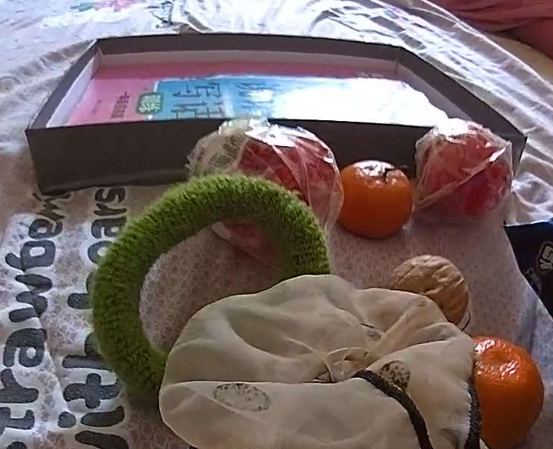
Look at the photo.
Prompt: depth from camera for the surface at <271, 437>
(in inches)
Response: 2.8 inches

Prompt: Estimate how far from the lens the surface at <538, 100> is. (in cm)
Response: 46.8 centimetres

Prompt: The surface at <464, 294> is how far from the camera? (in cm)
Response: 16.9 centimetres

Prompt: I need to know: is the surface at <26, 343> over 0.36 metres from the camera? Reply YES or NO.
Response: NO

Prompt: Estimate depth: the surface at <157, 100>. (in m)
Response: 0.340 metres

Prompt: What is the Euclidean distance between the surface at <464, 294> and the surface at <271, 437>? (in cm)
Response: 12.1 centimetres

